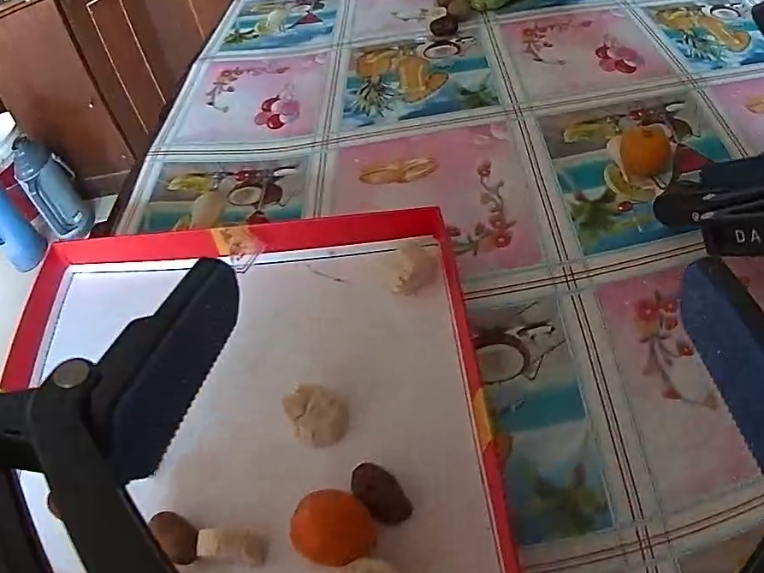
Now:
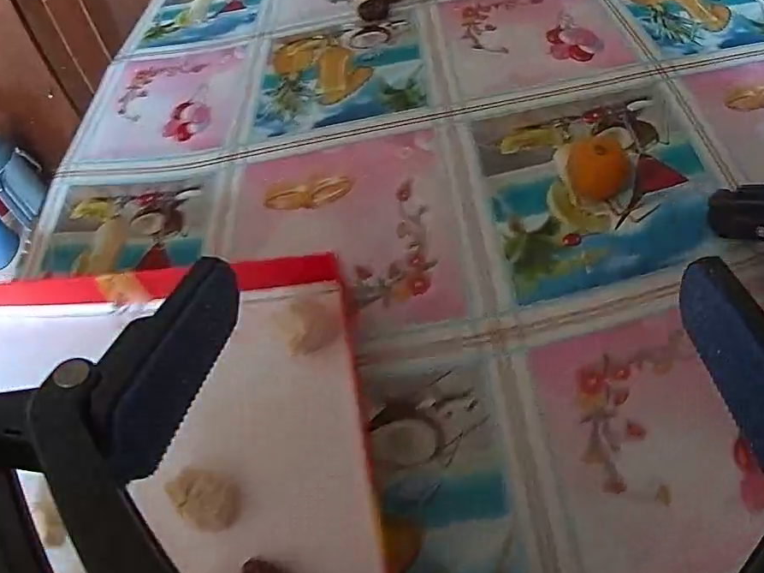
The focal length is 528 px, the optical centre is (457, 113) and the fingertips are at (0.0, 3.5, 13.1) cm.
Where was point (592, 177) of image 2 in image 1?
[639, 160]
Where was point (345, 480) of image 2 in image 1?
[446, 393]
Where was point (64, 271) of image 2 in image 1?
[162, 234]
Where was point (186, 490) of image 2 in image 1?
[303, 404]
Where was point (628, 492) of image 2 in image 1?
[682, 399]
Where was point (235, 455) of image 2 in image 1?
[346, 374]
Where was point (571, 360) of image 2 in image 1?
[630, 295]
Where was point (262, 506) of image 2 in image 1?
[369, 420]
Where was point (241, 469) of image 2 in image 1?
[352, 387]
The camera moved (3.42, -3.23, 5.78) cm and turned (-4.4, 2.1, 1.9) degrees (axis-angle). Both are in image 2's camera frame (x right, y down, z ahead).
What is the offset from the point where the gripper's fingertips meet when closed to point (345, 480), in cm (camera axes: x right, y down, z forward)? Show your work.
Match in image 1: (446, 393)
Lens distortion: too large to triangulate
Depth by eye ~ 16.5 cm
Right of the camera ~ -4.3 cm
Down from the camera ~ 14.2 cm
Offset = (right, down, depth) - fingertips = (-4.3, 14.2, 16.5) - (0.0, 3.5, 13.1) = (-4.3, 10.7, 3.4) cm
Between the fingers? no
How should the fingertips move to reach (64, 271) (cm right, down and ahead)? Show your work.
Match in image 1: (162, 234)
Lens distortion: too large to triangulate
Depth by eye ~ 24.2 cm
Right of the camera ~ -23.7 cm
Down from the camera ~ 9.5 cm
Offset = (right, down, depth) - fingertips = (-23.7, 9.5, 24.2) - (0.0, 3.5, 13.1) = (-23.7, 6.0, 11.1) cm
Between the fingers? no
